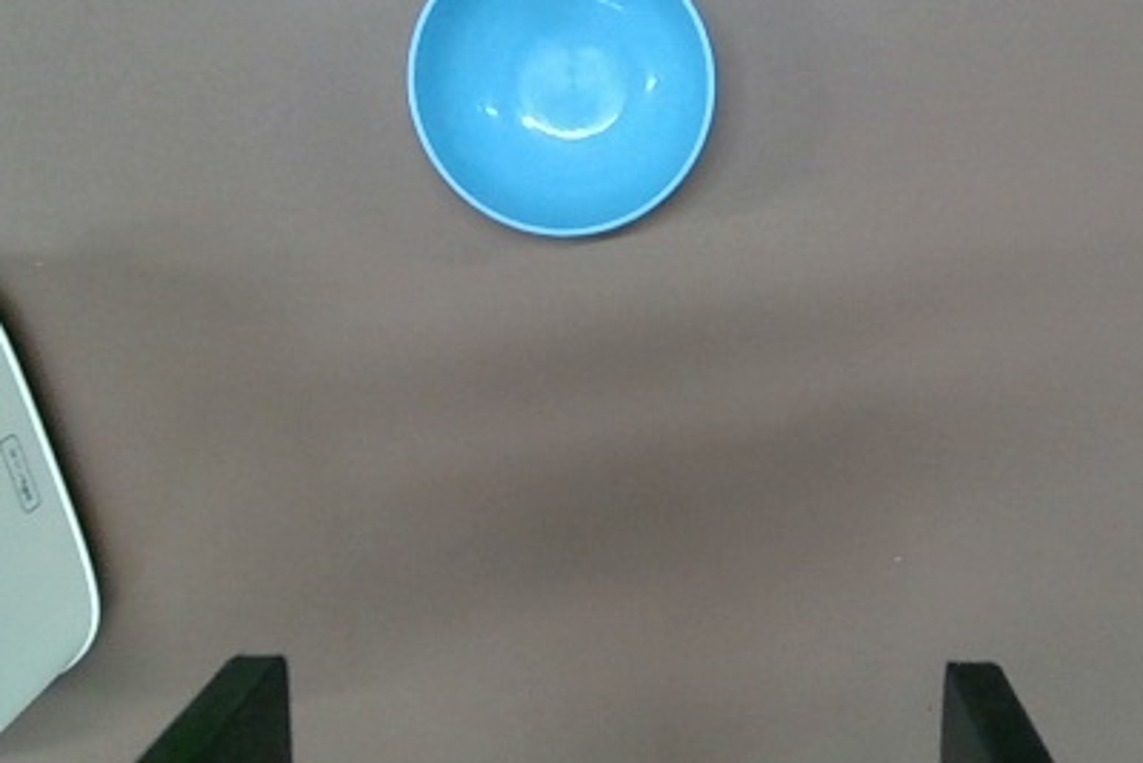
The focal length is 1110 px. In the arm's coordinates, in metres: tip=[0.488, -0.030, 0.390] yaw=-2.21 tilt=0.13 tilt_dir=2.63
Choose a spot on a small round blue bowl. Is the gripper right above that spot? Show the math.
Small round blue bowl: pixel (558, 52)
Spot straight below the gripper: (656, 218)
Gap right in the picture: about -0.044 m
Gap up in the picture: about 0.082 m
Picture right, in the arm's axes = (cos(yaw), sin(yaw)) = (cos(-2.21), sin(-2.21)) = (-0.597, -0.803)
Picture up, in the arm's axes = (-sin(yaw), cos(yaw)) = (0.803, -0.597)
Move = gap right * picture right + gap up * picture up = -0.044 * (-0.597, -0.803) + 0.082 * (0.803, -0.597) = (0.092, -0.014) m
Target = tip + move = (0.488, -0.030) + (0.092, -0.014) = (0.580, -0.044) m
Distance to move = sqrt(0.092^2 + (-0.014)^2) = 0.093 m
Lined up (within 0.02 m)? 0.093 >= 0.02, so no
